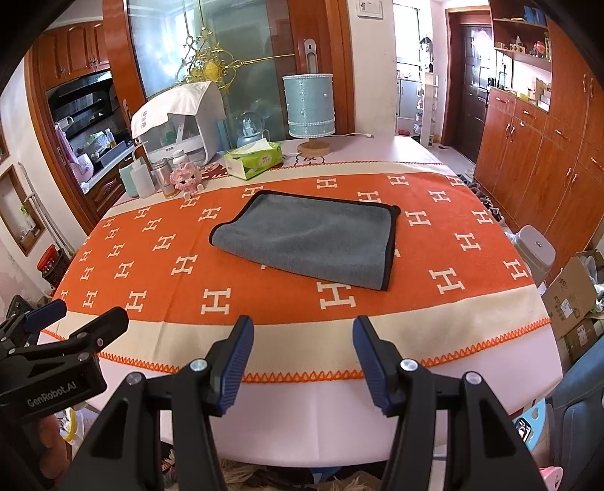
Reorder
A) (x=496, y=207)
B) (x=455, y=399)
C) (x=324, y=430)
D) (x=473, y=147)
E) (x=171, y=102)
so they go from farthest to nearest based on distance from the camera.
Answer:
(x=473, y=147) → (x=496, y=207) → (x=171, y=102) → (x=324, y=430) → (x=455, y=399)

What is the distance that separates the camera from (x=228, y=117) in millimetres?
724

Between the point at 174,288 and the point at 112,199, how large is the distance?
1605mm

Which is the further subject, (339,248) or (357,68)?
(357,68)

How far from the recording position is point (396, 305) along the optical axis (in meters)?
0.287

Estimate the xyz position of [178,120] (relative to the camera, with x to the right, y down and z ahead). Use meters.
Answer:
(-0.394, -0.444, 0.561)

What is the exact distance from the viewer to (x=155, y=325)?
30.1cm

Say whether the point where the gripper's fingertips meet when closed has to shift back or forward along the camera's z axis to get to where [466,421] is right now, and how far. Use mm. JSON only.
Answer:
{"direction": "back", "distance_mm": 80}

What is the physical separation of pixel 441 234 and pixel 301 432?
38.3 cm

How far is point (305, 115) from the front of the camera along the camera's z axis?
20.89 inches

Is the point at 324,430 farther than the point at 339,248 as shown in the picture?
No

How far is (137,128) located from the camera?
1.764 feet

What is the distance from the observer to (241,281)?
1.129 ft

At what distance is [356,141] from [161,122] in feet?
2.131

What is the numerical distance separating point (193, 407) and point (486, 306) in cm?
36.7

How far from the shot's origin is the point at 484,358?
211 mm

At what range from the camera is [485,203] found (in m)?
1.462

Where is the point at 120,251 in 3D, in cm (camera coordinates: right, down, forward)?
(-44.7, -2.0, 44.0)

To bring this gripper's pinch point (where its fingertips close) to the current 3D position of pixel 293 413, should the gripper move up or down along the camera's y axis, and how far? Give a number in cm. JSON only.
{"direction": "down", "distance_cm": 13.1}

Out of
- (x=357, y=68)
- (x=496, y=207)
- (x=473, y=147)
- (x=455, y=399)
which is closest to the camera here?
(x=455, y=399)

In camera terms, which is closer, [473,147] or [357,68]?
[357,68]

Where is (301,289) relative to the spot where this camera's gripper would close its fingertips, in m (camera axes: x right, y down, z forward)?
(-0.002, 0.005, 0.194)

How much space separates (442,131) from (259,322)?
346.5 centimetres

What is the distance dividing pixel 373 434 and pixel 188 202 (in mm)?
613

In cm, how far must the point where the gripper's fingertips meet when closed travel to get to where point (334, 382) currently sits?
14.9

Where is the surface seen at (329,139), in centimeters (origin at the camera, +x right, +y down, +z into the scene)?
(9.6, -42.1, 72.8)

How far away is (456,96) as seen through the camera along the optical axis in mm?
1969
